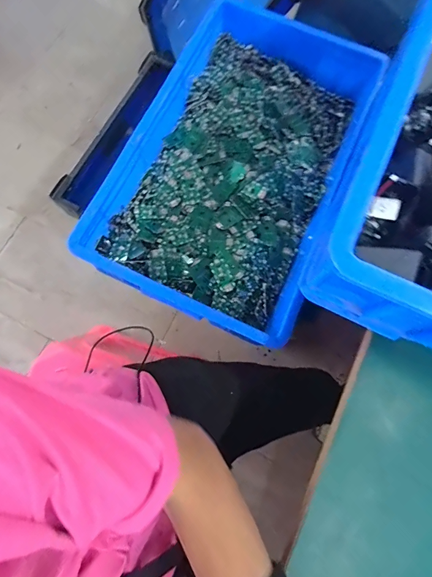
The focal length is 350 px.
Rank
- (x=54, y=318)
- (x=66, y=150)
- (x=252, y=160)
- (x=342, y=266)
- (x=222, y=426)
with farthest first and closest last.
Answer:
(x=66, y=150) → (x=54, y=318) → (x=252, y=160) → (x=222, y=426) → (x=342, y=266)

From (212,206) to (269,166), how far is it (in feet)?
0.476

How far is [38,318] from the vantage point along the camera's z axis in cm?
106.5

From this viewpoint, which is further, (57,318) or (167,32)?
(167,32)

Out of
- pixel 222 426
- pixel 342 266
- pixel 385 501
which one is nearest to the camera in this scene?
pixel 342 266

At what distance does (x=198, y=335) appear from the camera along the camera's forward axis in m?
1.095

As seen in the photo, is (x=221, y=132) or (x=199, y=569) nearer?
(x=199, y=569)

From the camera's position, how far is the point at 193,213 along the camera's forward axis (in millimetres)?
689

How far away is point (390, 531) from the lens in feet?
1.867

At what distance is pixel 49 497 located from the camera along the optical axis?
0.181 m

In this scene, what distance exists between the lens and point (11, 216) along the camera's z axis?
1.122 meters

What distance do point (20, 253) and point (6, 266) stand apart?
0.189ft

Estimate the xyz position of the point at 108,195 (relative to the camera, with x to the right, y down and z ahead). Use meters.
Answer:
(-0.191, -0.166, 0.596)

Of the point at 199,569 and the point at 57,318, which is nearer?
the point at 199,569

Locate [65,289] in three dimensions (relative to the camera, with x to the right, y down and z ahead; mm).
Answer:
(-468, -2, 1074)

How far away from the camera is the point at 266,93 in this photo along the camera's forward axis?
0.729 metres

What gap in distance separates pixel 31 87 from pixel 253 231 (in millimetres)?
1120

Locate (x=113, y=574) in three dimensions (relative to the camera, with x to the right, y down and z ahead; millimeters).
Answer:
(-103, 281, 371)

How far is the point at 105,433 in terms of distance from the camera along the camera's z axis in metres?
0.227

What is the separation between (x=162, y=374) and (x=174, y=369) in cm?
2.1

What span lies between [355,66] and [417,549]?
0.901 metres

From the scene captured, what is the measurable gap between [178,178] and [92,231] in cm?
21.1

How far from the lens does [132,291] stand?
1097 millimetres
